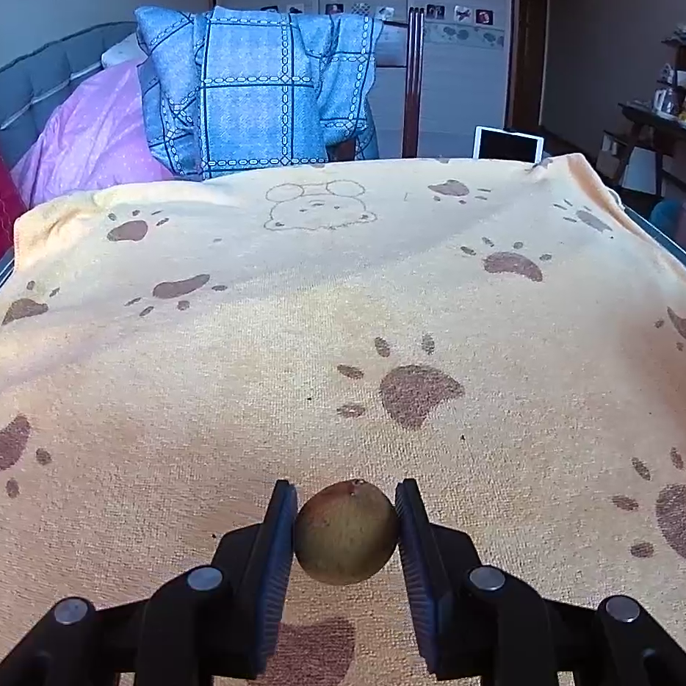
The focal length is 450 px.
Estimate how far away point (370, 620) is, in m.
0.15
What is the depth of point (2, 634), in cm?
12.9
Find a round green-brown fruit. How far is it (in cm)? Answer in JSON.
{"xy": [347, 530], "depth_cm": 10.8}
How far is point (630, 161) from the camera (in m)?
2.49
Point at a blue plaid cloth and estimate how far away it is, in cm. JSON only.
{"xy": [237, 89], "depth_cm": 53.8}
